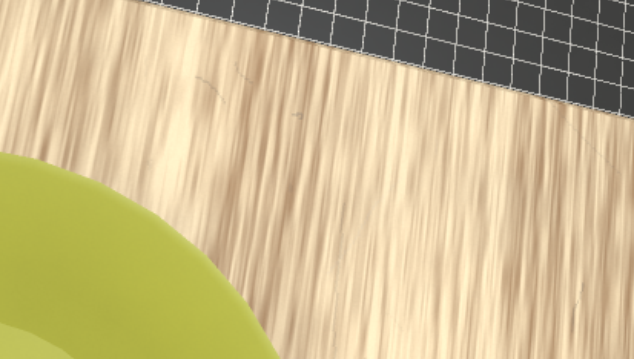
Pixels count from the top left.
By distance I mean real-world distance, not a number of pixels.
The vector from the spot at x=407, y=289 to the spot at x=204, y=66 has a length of 94 mm.
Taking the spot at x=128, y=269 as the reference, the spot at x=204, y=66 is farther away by 36 mm.
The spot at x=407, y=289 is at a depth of 254 mm.
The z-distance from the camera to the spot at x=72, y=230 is 214 mm.
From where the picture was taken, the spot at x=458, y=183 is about 267 mm away.
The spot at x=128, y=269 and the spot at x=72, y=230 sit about 18 mm from each other.
